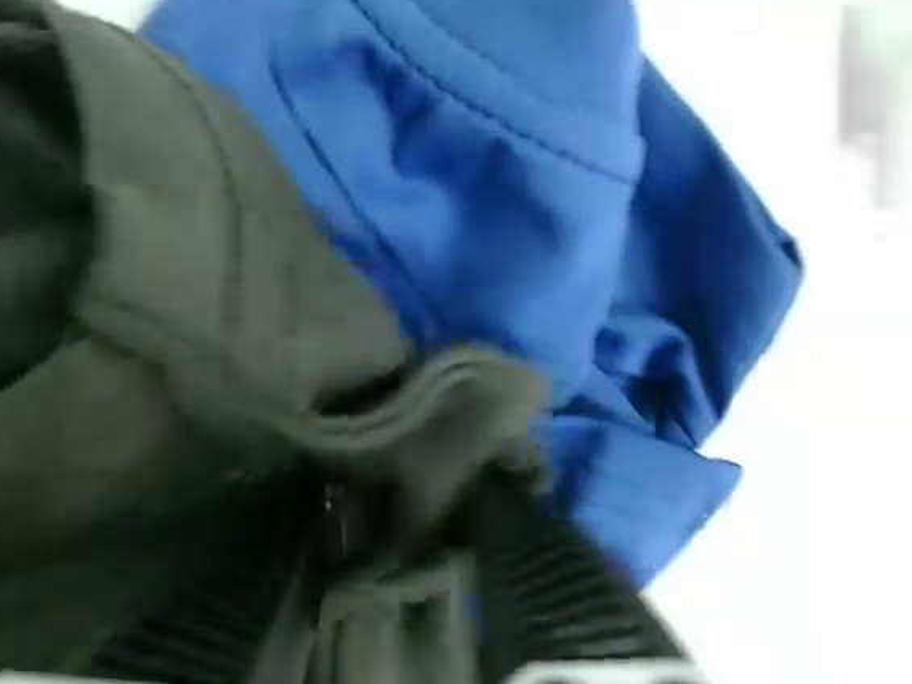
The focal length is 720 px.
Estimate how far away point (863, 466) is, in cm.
17.4
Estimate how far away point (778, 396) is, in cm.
16.8
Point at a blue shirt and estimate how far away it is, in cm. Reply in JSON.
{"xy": [560, 220], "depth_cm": 12.4}
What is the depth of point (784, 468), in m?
0.174
